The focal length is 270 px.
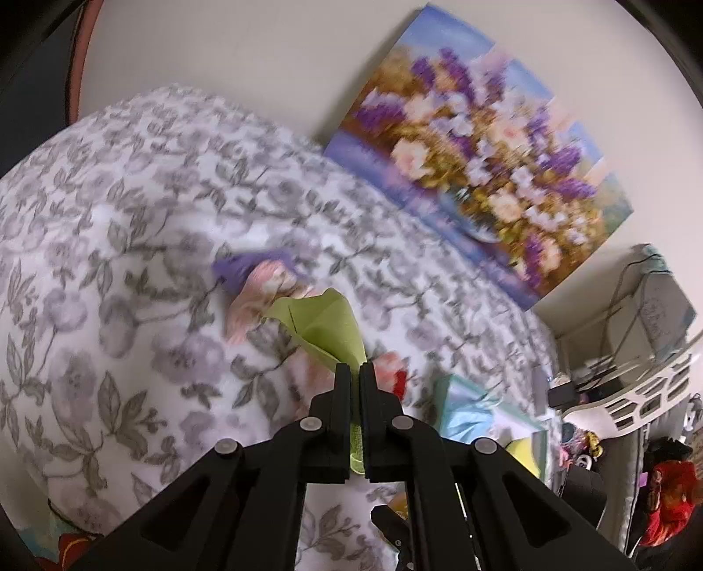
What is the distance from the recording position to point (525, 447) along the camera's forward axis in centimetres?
30.6

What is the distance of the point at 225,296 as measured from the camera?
0.255m

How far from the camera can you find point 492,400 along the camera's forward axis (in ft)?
1.075

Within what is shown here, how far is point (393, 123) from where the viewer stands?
0.404m

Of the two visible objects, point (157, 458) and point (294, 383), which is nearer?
point (157, 458)

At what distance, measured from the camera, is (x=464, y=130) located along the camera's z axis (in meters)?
0.374

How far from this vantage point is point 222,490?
47 millimetres

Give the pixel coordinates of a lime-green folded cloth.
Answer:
[323,327]

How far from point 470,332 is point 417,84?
0.439 metres

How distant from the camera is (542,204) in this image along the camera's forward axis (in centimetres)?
40.4

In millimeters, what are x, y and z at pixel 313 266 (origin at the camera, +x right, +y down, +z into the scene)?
(-46, -43, 329)

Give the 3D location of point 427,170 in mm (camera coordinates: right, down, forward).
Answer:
(142, -244, 443)

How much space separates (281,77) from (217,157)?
10.56 inches

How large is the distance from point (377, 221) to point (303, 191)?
0.436 ft

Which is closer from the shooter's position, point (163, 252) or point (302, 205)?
point (163, 252)

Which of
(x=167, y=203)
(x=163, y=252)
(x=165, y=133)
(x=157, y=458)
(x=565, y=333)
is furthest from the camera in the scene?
(x=565, y=333)

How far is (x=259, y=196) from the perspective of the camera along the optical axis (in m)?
0.345

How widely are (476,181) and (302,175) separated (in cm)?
31.5
